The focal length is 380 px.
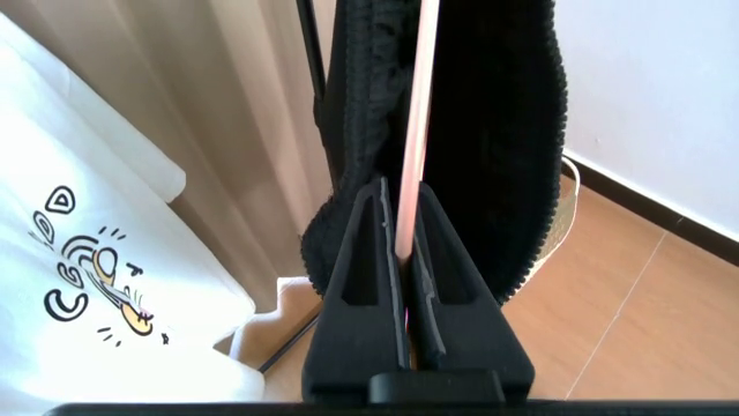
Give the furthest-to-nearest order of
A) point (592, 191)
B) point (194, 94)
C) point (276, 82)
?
point (592, 191) → point (276, 82) → point (194, 94)

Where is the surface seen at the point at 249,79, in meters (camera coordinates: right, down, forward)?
(-0.215, -0.229, 0.669)

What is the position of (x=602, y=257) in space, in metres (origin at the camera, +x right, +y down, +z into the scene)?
(0.782, 0.170, 1.263)

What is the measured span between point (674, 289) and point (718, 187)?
32.9 centimetres

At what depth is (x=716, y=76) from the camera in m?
0.96

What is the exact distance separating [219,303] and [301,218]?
36.7cm

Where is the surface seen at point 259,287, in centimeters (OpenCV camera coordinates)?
(-31.0, 22.4, 104.6)

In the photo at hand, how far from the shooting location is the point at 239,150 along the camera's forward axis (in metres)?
0.78

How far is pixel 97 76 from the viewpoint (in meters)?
0.48

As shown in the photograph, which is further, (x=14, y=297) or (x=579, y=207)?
(x=579, y=207)

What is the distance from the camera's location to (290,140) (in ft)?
2.96

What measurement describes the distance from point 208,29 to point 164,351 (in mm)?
465

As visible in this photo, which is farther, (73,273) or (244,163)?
(244,163)

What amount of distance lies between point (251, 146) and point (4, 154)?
451mm

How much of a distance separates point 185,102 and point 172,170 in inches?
5.83

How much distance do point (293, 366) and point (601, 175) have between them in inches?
48.93

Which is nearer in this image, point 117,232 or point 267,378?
point 117,232

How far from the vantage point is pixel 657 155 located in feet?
3.86

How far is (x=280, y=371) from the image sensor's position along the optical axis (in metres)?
1.10

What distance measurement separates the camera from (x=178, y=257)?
61.4cm

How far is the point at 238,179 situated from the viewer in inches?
33.26

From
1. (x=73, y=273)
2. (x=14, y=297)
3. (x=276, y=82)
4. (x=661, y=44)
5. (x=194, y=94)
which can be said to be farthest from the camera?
(x=661, y=44)

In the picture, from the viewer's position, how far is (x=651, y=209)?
128.4 centimetres
